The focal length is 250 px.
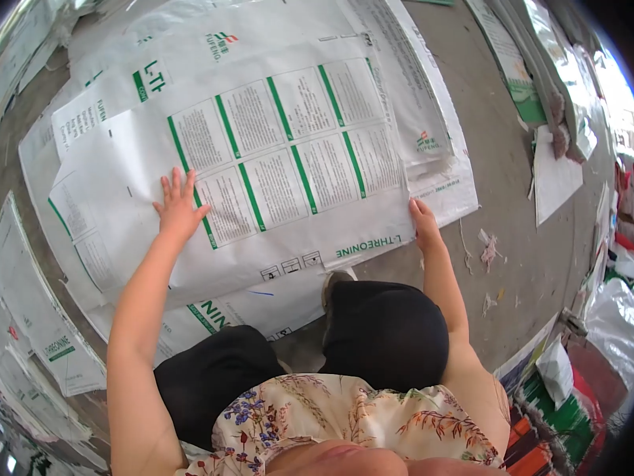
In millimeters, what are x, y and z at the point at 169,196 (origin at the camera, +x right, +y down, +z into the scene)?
(-318, -96, 459)

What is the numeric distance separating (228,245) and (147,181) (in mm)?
255

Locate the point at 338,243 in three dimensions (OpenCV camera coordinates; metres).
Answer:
(0.054, 0.013, 0.606)

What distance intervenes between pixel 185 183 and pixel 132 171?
0.15 metres

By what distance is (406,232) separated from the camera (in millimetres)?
590

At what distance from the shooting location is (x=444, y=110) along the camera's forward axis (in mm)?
566

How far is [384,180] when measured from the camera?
1.832 ft

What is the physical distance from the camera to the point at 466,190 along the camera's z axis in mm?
642

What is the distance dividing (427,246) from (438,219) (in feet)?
0.67

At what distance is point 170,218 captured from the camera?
422 mm

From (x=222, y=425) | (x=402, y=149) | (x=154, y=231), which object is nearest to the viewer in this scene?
(x=222, y=425)

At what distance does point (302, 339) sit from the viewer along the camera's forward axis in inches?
26.66

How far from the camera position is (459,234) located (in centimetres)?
68.8

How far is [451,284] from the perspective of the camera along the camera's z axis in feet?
1.42

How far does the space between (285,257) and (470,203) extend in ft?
1.93

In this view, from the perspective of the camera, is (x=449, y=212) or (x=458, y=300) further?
(x=449, y=212)

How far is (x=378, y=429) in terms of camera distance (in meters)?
0.17

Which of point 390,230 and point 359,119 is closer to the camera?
point 359,119

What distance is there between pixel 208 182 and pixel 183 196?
0.07m

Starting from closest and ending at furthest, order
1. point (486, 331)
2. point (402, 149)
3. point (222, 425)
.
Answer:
point (222, 425) → point (402, 149) → point (486, 331)

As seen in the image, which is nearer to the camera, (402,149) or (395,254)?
(402,149)

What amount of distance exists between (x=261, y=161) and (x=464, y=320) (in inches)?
21.12

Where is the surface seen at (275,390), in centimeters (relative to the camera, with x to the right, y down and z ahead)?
(-4.7, 18.5, 25.1)
